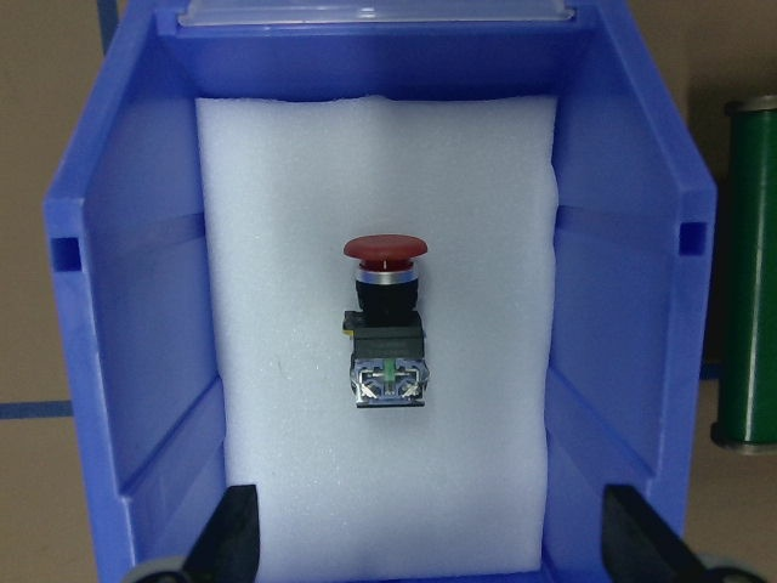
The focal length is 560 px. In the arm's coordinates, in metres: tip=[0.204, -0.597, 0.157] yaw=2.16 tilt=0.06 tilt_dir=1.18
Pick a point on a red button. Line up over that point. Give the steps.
Red button: at (381, 252)
Where the gripper would land: (413, 382)
Gap right in the picture ≈ -0.013 m
Gap up in the picture ≈ 0.062 m
Picture right, in the arm's axes = (cos(yaw), sin(yaw)) = (cos(2.16), sin(2.16)) = (-0.556, 0.831)
Picture up, in the arm's axes = (-sin(yaw), cos(yaw)) = (-0.831, -0.556)
Move = gap right * picture right + gap up * picture up = -0.013 * (-0.556, 0.831) + 0.062 * (-0.831, -0.556) = (-0.044, -0.045) m
New position = tip + move = (0.204, -0.597) + (-0.044, -0.045) = (0.160, -0.642) m
Length of the move = sqrt((-0.044)^2 + (-0.045)^2) = 0.063 m
Lined up to begin with (within 0.02 m)? 0.063 >= 0.02, so no
